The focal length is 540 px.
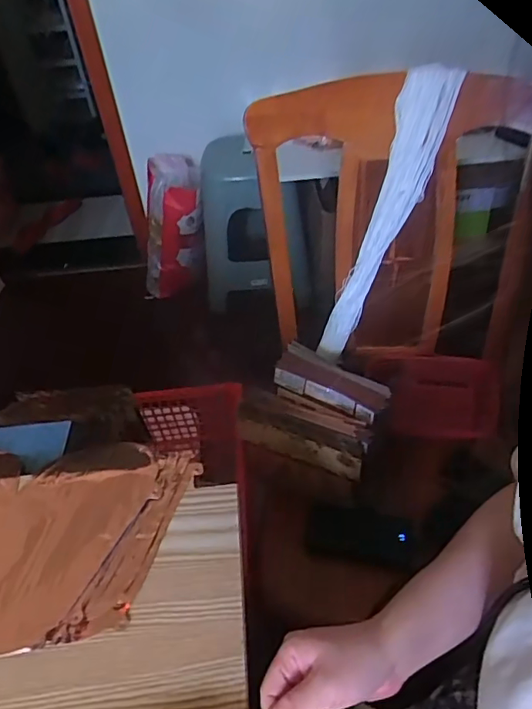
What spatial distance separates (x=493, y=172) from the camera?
6.597ft

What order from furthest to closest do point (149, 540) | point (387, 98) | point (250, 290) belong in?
point (250, 290), point (387, 98), point (149, 540)

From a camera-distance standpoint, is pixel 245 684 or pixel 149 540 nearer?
pixel 245 684

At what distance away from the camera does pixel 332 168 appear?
5.918 ft

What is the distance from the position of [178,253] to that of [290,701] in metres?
1.96

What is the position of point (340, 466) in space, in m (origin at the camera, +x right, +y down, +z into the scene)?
(0.110, 0.166, 0.802)

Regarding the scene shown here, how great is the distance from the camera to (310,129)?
872 mm

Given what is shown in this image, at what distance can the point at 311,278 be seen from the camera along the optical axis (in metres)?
2.05

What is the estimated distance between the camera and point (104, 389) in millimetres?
989

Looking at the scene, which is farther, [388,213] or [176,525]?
[388,213]

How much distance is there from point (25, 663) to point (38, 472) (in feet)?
0.68

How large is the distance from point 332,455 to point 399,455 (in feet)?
0.99

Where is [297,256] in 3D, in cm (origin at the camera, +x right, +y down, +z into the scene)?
(11.4, -35.8, 197.1)

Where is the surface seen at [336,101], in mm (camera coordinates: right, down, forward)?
(111, -399, 851)

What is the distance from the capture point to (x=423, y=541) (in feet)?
2.73

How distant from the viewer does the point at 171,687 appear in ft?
1.33

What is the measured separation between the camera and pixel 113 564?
0.48 metres

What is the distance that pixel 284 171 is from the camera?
1736 mm

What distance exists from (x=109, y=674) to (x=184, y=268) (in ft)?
6.42

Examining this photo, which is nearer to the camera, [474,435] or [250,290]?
[474,435]

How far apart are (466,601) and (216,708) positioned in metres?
0.20

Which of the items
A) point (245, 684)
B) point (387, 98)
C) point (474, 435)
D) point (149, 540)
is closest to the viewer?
point (245, 684)

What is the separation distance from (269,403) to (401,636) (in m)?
0.49
